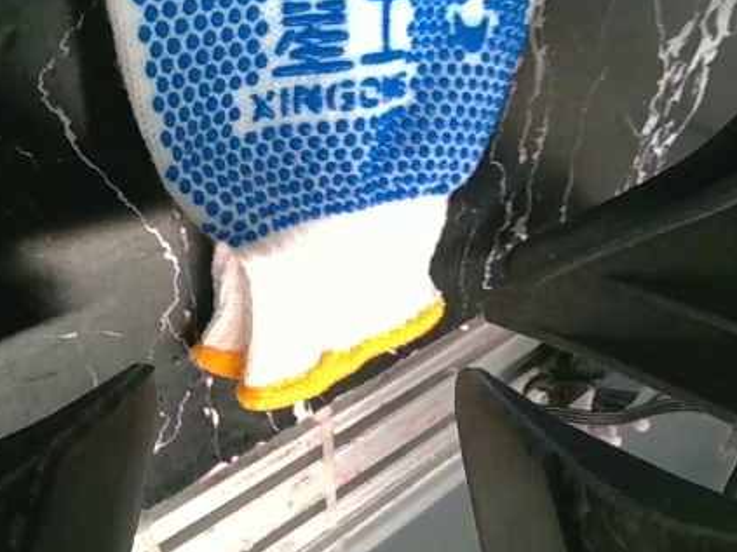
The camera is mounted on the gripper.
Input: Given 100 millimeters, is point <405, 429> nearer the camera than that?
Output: no
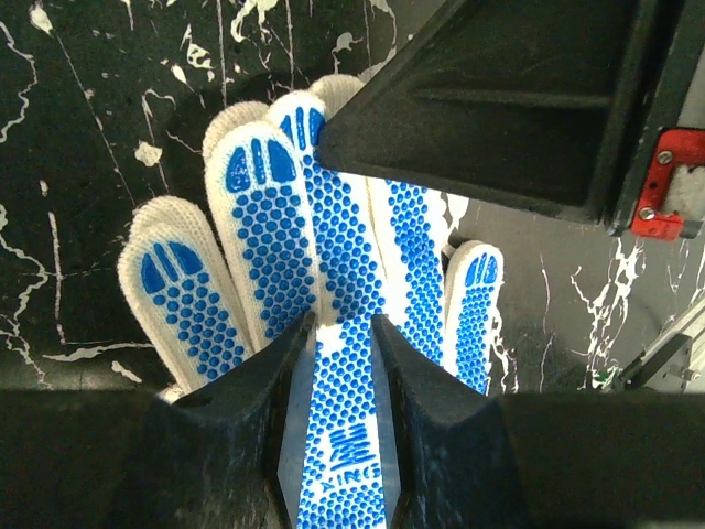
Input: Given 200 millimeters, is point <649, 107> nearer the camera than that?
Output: yes
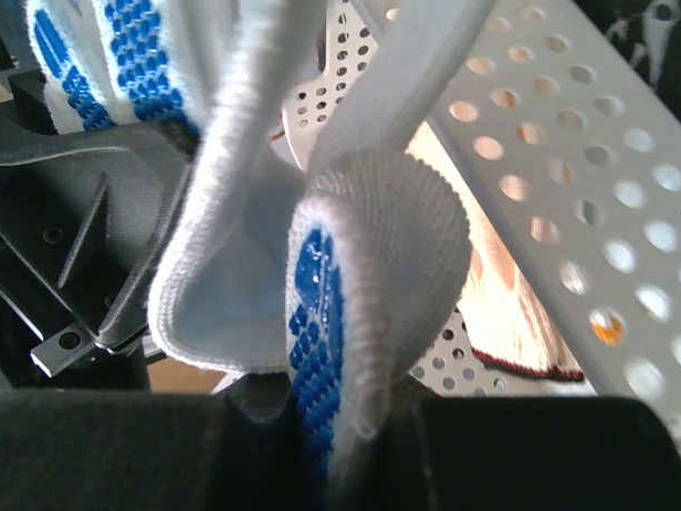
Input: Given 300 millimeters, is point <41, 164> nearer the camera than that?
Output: yes
